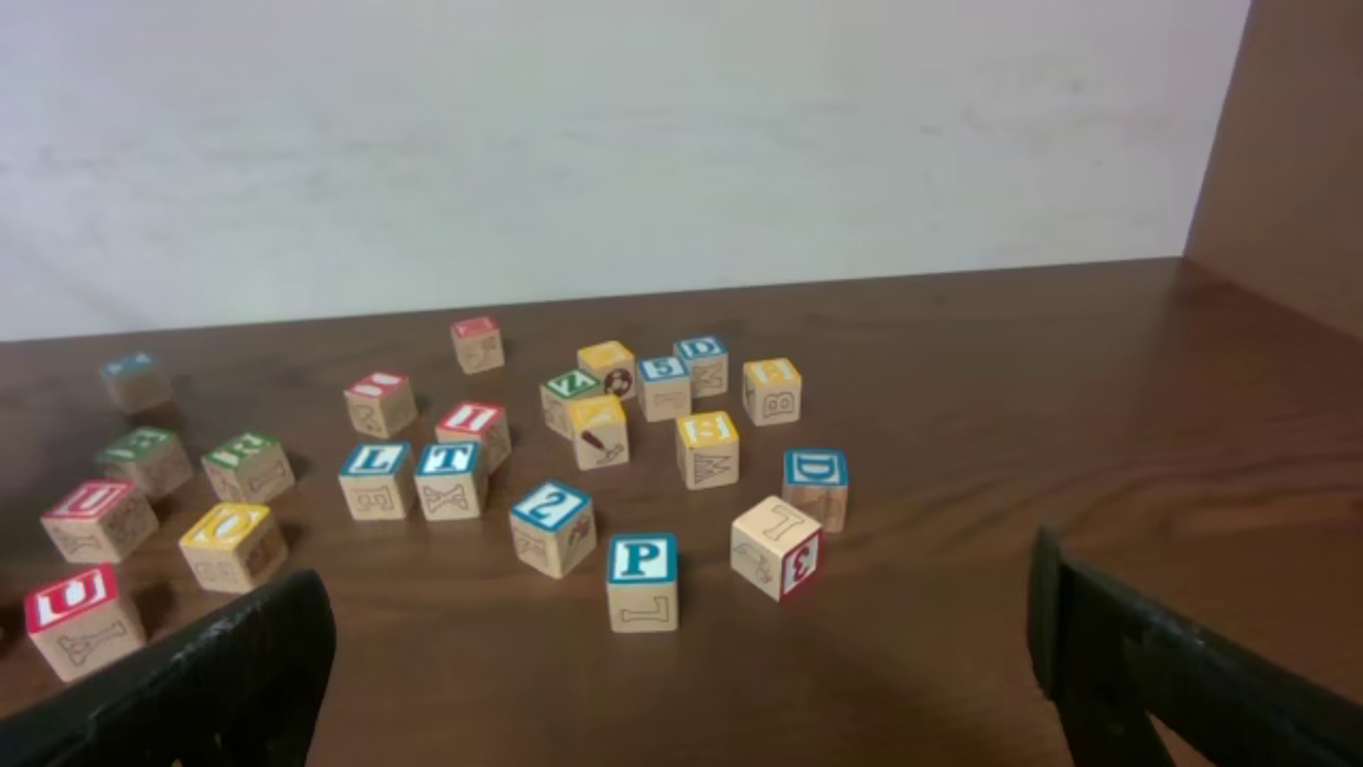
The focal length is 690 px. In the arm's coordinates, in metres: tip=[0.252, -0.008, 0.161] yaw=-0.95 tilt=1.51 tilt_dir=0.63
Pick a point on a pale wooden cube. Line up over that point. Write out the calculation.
Pale wooden cube: pixel (101, 523)
Spot straight below the gripper: below the image
Gap right in the image ≈ -0.293 m
Gap up in the image ≈ 0.195 m
Image right, in the arm's axes = (cos(yaw), sin(yaw)) = (cos(-0.95), sin(-0.95)) = (0.582, -0.813)
Image up, in the arm's axes = (-sin(yaw), cos(yaw)) = (0.813, 0.582)
Move = gap right × image right + gap up × image up = -0.293 × (0.582, -0.813) + 0.195 × (0.813, 0.582) = (-0.012, 0.352) m
New position = tip + move = (0.252, -0.008) + (-0.012, 0.352) = (0.240, 0.344) m
Length of the move = √((-0.012)² + 0.352²) = 0.352 m
Already lined up (within 0.02 m)? 0.352 ≥ 0.02, so no
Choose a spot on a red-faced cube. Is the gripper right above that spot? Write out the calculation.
Red-faced cube: pixel (475, 422)
Spot straight below the gripper: below the image
Gap right in the image ≈ -0.125 m
Gap up in the image ≈ 0.272 m
Image right, in the arm's axes = (cos(yaw), sin(yaw)) = (cos(-0.95), sin(-0.95)) = (0.582, -0.813)
Image up, in the arm's axes = (-sin(yaw), cos(yaw)) = (0.813, 0.582)
Move = gap right × image right + gap up × image up = -0.125 × (0.582, -0.813) + 0.272 × (0.813, 0.582) = (0.148, 0.260) m
New position = tip + move = (0.252, -0.008) + (0.148, 0.260) = (0.400, 0.252) m
Length of the move = √(0.148² + 0.260²) = 0.299 m
Lined up (within 0.02 m)? 0.299 ≥ 0.02, so no
